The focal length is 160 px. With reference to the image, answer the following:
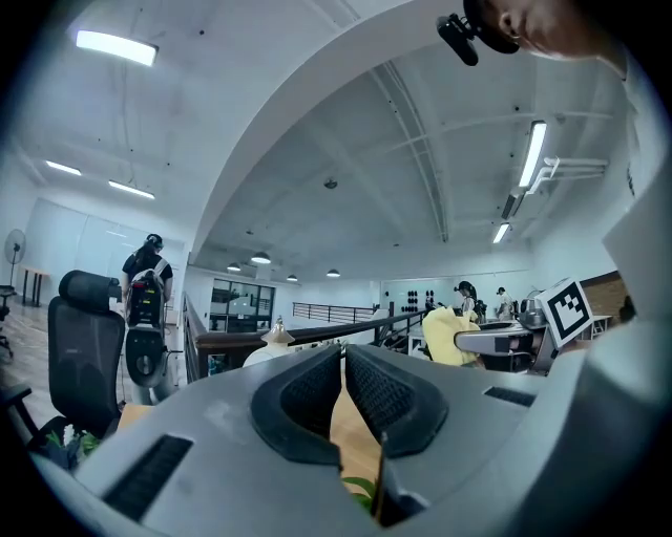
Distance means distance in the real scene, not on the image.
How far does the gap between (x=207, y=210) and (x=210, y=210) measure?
0.162 ft

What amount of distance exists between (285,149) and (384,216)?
2790 millimetres

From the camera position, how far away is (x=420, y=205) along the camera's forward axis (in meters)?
3.316

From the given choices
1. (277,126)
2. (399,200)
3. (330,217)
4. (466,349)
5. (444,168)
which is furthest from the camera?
(330,217)

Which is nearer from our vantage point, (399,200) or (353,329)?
(353,329)

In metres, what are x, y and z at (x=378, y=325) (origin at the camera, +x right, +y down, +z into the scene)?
(0.426, 0.624, 1.595)

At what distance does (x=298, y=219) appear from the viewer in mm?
4206

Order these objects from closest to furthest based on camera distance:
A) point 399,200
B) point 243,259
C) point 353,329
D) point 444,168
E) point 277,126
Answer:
1. point 277,126
2. point 353,329
3. point 444,168
4. point 399,200
5. point 243,259

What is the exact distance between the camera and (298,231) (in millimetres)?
4824

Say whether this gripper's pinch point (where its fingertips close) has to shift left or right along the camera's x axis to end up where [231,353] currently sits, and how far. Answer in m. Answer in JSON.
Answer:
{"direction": "left", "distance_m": 0.448}

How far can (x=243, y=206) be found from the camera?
3.547 metres

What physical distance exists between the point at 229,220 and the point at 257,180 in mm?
2153

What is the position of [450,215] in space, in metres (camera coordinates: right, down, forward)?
(2.838, -1.301, 3.407)

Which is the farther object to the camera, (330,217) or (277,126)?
(330,217)

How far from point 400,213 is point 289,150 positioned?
2.868 metres

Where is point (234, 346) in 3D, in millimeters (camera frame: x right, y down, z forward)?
(-425, 328, 543)

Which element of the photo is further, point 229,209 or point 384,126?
point 229,209

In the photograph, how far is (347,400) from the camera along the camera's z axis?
1.884ft

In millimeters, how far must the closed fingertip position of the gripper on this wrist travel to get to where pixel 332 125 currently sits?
2632

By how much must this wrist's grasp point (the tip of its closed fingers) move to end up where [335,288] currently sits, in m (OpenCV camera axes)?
(-0.116, 0.794, 5.926)

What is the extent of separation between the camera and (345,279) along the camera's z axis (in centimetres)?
588.2

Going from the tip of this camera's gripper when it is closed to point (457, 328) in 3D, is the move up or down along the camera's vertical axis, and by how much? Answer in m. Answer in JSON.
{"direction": "down", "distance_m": 0.036}

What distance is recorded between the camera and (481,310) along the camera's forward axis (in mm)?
1787

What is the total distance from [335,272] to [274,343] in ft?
18.767

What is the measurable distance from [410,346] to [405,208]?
9.886 feet

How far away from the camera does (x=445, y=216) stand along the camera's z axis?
11.010 feet

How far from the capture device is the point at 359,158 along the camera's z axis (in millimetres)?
2334
